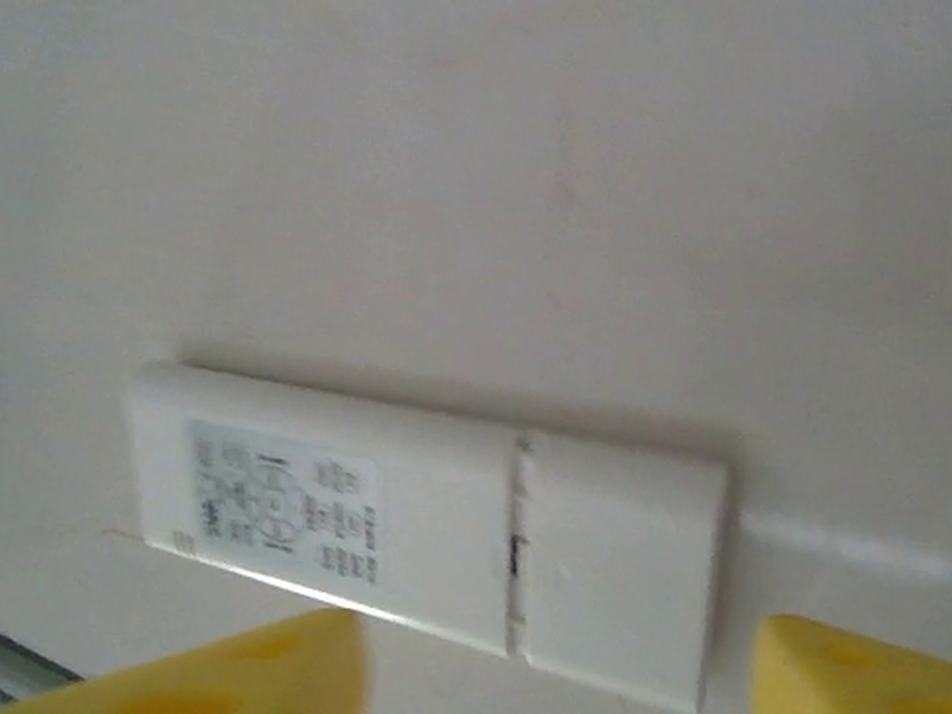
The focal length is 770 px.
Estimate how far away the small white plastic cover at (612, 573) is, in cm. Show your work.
Physical span ~ 3.9 cm
Opposite edges: (523, 563), (713, 585)
Apparent span = sqrt((713 - 523)**2 + (585 - 563)**2) = 191 px
Depth = focal length * physical span / apparent span = 770 * 3.9 / 191 = 15.7 cm
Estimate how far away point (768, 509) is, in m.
0.15
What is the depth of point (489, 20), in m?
0.15
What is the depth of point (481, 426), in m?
0.17
